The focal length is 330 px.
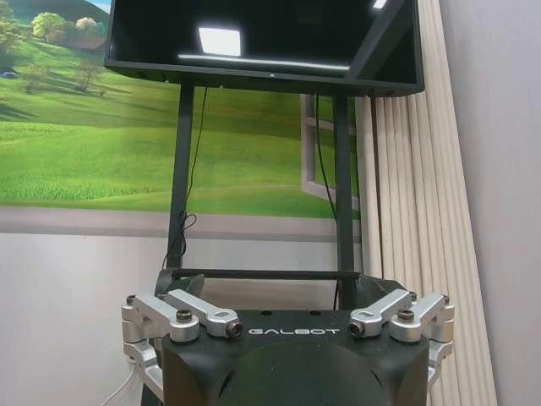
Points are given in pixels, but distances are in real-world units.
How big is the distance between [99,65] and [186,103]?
1.291 ft

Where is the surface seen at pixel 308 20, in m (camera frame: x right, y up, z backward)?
(0.131, 0.577, -1.024)

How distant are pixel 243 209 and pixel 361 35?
673mm

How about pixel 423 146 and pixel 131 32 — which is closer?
pixel 131 32

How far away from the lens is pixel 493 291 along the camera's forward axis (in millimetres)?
1031

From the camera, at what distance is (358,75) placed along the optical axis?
101.0 cm

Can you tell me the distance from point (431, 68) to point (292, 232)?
2.571ft

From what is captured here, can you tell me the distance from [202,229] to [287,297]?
364 mm

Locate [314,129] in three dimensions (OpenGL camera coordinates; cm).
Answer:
(17.9, 28.5, -123.9)

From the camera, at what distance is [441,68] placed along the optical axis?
1201 millimetres

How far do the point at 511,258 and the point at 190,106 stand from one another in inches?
42.63

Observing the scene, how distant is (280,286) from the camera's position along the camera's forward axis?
109.8 cm

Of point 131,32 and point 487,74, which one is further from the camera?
point 487,74

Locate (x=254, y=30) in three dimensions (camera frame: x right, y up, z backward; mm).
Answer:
(-34, 534, -998)

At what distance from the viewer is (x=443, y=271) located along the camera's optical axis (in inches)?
40.96

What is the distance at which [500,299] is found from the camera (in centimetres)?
100.3

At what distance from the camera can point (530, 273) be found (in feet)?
3.01

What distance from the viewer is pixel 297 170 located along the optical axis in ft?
3.93

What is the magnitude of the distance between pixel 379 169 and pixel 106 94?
97.2cm

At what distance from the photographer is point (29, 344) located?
3.179ft

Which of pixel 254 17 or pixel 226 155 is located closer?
pixel 254 17
